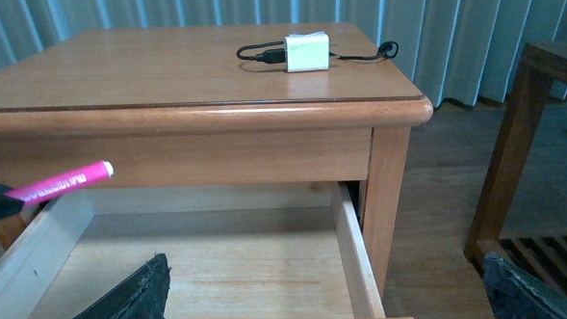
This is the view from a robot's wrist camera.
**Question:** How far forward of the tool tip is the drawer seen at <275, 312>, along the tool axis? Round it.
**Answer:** 20 centimetres.

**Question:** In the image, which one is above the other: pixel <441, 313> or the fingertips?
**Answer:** The fingertips.

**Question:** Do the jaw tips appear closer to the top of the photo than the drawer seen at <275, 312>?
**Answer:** Yes.

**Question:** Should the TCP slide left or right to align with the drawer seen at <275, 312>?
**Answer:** Left.

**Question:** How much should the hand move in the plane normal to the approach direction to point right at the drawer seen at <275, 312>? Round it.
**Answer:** Left by 2 centimetres and down by 25 centimetres.

